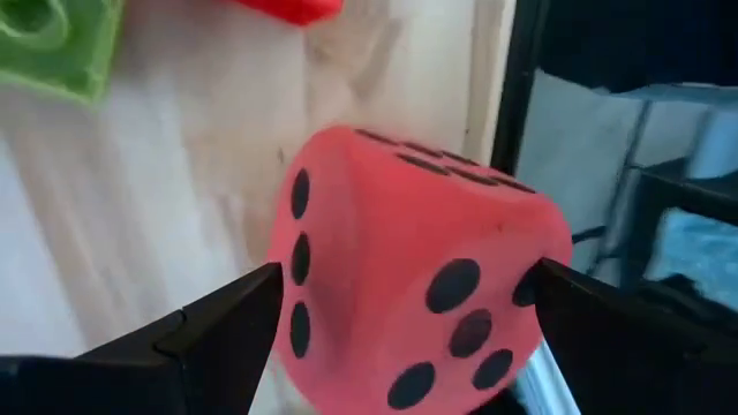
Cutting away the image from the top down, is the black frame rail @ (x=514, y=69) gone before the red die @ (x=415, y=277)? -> Yes.
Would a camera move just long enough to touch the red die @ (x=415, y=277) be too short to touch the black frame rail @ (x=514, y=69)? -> Yes.
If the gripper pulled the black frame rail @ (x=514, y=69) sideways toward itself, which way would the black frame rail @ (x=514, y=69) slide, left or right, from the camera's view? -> Left.
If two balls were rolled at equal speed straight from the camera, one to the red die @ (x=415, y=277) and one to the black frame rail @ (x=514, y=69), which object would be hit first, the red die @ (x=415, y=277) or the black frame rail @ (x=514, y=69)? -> The red die.
